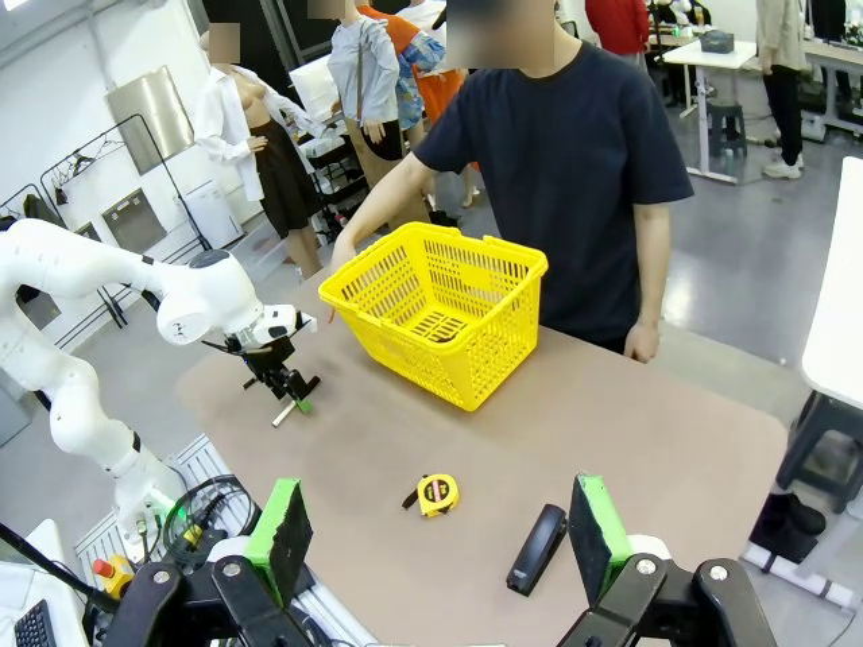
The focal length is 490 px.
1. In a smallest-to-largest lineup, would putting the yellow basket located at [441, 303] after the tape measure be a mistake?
No
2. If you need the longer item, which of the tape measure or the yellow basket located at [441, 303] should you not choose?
The tape measure
